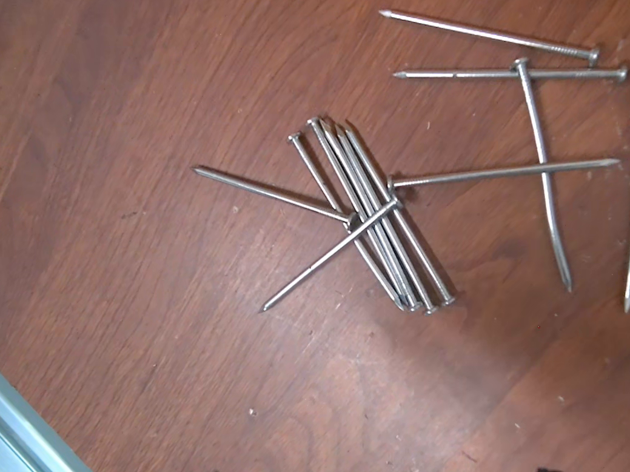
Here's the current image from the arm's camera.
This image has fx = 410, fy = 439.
Question: Which is further into the scene, the spot at pixel [533, 388] or the spot at pixel [301, 425]? Reply in plain English.
Answer: The spot at pixel [301, 425], by depth.

Question: Which is further into the scene, the spot at pixel [124, 400] or the spot at pixel [570, 77]? Reply in plain English.
Answer: The spot at pixel [124, 400], by depth.

Question: Which is further into the scene, the spot at pixel [347, 437] or the spot at pixel [123, 175]? Reply in plain English.
Answer: The spot at pixel [123, 175], by depth.

Question: How far away does the spot at pixel [148, 346] sit from the point where this was shot? Reply in plain English.
Answer: 195 mm.

Question: Tell me how far it is between the spot at pixel [148, 346] and the spot at pixel [347, 437]. Reply in plain English.
Answer: About 97 mm apart.

